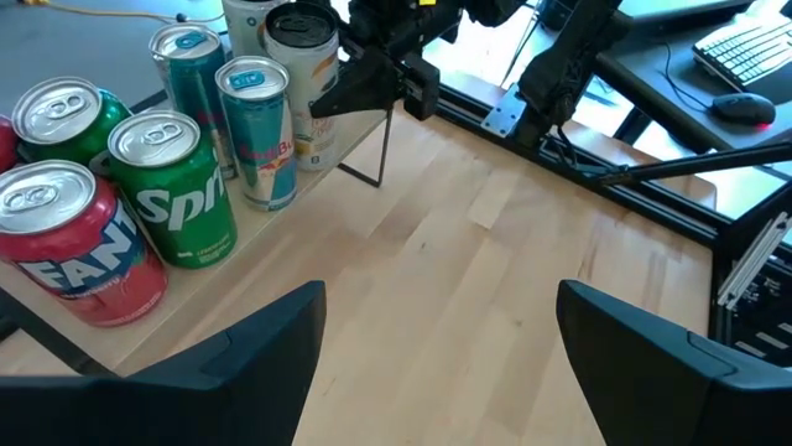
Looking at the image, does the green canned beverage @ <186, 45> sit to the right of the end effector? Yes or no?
No.
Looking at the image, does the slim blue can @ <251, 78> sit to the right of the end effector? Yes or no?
No.
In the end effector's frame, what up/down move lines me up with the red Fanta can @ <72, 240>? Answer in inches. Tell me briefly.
It's 1.1 inches down.
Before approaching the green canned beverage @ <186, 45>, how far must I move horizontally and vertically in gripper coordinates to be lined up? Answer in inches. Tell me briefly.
It's 7.1 inches left and 3.3 inches up.
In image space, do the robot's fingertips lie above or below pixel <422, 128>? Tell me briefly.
In the photo, the robot's fingertips are below pixel <422, 128>.
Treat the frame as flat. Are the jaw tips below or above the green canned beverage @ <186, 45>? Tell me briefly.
In the frame, the jaw tips are below the green canned beverage @ <186, 45>.
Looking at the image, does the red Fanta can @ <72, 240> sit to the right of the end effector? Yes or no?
No.
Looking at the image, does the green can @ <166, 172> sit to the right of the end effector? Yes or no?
No.
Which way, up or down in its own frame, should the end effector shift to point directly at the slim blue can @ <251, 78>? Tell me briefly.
Shift up.
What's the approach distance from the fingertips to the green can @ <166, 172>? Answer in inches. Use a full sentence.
For the fingertips to be even with the green can @ <166, 172>, the arm must advance 6.1 inches.
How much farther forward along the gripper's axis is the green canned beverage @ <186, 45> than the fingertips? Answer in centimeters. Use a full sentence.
To be level with the green canned beverage @ <186, 45>, the gripper must still advance 24.5 centimeters.
